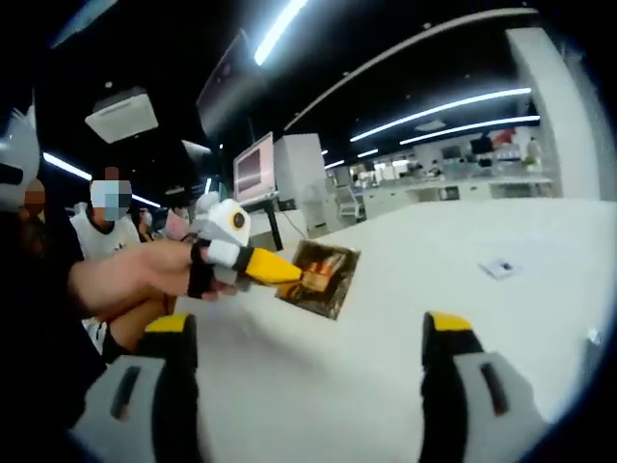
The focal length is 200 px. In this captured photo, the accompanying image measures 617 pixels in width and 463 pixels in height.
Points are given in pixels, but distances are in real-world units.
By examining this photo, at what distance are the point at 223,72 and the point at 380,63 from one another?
2858mm

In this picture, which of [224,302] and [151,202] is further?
[151,202]

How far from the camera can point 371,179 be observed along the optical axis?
4853mm

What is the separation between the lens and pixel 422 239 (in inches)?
16.91

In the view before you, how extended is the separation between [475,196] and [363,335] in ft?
7.53

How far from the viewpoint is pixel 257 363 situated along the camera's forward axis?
17.1 cm

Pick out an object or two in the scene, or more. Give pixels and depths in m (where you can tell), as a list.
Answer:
- small flat card (499,267)
- seated person (106,231)
- white table (463,242): 0.333 m
- monitor (254,169): 0.814 m

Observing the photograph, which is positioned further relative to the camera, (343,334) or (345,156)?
(345,156)

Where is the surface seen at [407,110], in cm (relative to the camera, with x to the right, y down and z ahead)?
(229.5, -271.5, 367.4)

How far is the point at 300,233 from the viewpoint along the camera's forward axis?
7.071 feet

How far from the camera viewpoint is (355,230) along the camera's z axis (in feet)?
2.32

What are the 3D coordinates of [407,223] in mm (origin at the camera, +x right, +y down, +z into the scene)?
(333, -17, 620)

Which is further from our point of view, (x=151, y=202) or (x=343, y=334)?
(x=151, y=202)

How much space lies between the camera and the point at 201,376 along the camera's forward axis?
148 mm

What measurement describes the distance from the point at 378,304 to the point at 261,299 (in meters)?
0.19

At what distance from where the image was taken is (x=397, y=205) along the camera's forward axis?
101.97 inches

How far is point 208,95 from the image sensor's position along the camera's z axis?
77.5 cm

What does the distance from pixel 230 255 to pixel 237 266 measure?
1.3 centimetres
